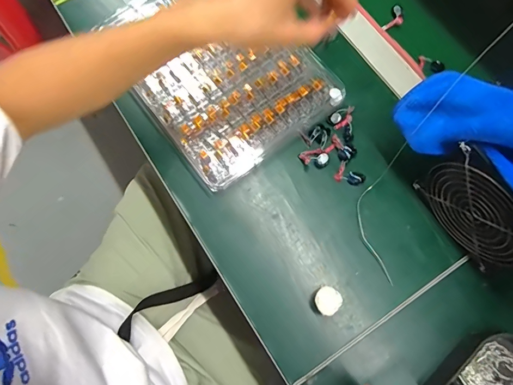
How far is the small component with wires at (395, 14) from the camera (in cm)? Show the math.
Edge pixels: (399, 4), (385, 30)
Actual size: about 4.0 cm
Size in the image = sqrt((399 - 385)^2 + (30 - 4)^2) = 30 px
Focal length: about 370 px
Distance = focal length * actual size / size in the image = 370 * 4.0 / 30 = 49.3 cm
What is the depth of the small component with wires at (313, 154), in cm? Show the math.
Edge pixels: (301, 161), (333, 144)
Actual size: about 4.3 cm
Size in the image = sqrt((333 - 301)^2 + (161 - 144)^2) = 36 px
Distance = focal length * actual size / size in the image = 370 * 4.3 / 36 = 44.2 cm
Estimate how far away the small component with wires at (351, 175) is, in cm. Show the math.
Edge pixels: (338, 168), (363, 182)
Actual size: about 3.3 cm
Size in the image = sqrt((363 - 338)^2 + (182 - 168)^2) = 29 px
Distance = focal length * actual size / size in the image = 370 * 3.3 / 29 = 42.1 cm
